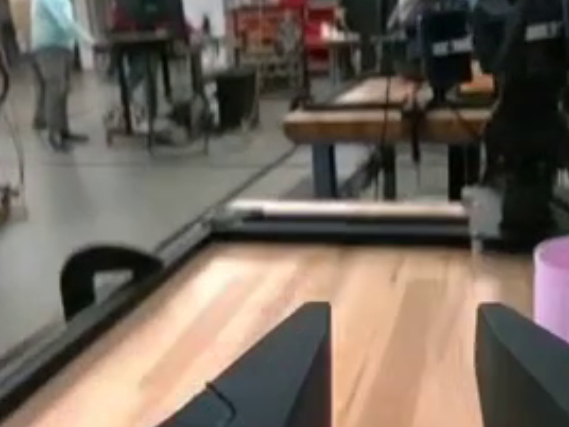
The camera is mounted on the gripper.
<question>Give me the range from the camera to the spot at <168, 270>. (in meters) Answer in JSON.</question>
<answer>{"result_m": 0.75}</answer>
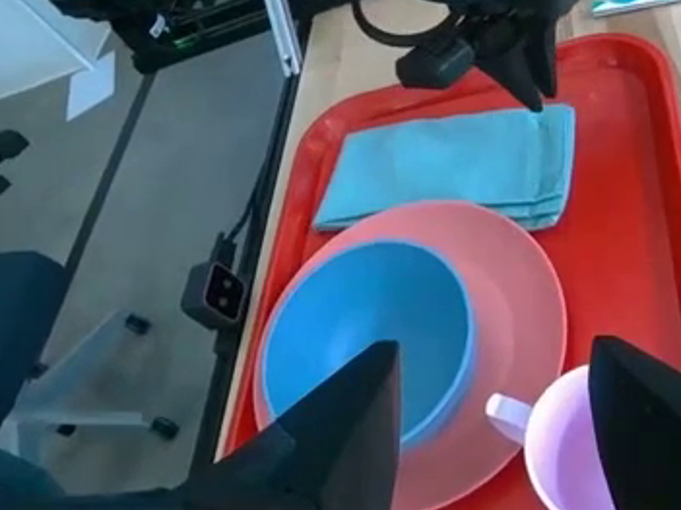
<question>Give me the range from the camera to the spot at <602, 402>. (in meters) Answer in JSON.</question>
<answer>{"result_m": 0.09}</answer>
